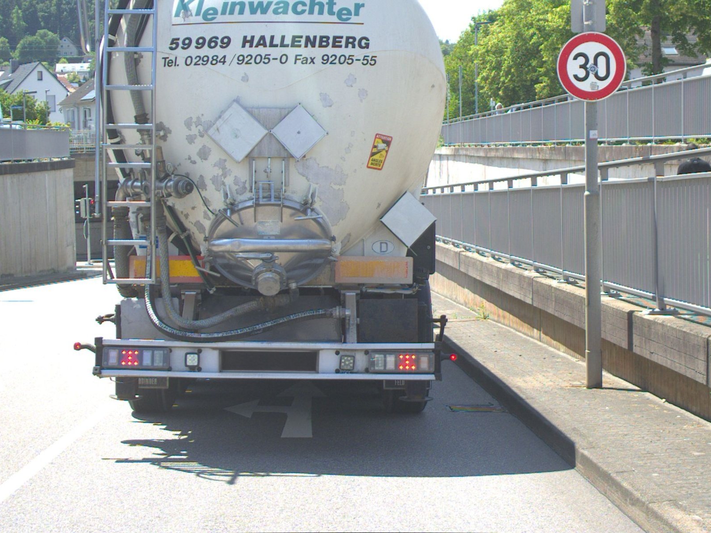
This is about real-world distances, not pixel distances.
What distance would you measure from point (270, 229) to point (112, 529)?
9.15ft

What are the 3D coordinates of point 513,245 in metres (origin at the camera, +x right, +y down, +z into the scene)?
(2.45, -0.32, 23.69)

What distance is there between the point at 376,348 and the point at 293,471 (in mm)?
1097

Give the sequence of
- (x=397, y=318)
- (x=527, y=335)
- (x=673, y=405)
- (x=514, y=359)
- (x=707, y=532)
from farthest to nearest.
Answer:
(x=527, y=335)
(x=514, y=359)
(x=673, y=405)
(x=397, y=318)
(x=707, y=532)

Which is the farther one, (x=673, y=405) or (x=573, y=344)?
(x=573, y=344)

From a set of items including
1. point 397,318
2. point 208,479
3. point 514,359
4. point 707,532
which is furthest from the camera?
point 514,359

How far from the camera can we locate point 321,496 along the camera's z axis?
8.98m

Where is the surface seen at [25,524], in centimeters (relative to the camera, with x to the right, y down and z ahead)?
(-174, 135, 804)

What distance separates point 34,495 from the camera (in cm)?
892

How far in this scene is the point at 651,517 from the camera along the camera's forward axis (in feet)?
25.6

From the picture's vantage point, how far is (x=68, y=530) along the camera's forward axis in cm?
789

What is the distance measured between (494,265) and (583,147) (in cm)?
1338

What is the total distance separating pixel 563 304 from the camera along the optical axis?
17.5 meters

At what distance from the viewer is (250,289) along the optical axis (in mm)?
10738

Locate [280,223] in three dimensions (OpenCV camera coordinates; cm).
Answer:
(-50, -28, 1007)

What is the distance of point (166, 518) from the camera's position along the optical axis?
8245mm

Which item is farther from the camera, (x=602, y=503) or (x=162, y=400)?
(x=162, y=400)

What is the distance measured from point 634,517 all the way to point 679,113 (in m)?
20.7

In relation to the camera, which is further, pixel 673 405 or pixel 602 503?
pixel 673 405

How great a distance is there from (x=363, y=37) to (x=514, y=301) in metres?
13.2

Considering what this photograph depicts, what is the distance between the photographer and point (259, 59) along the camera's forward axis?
33.0ft

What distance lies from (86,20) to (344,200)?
2.08m

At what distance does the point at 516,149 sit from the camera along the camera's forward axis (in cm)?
5087
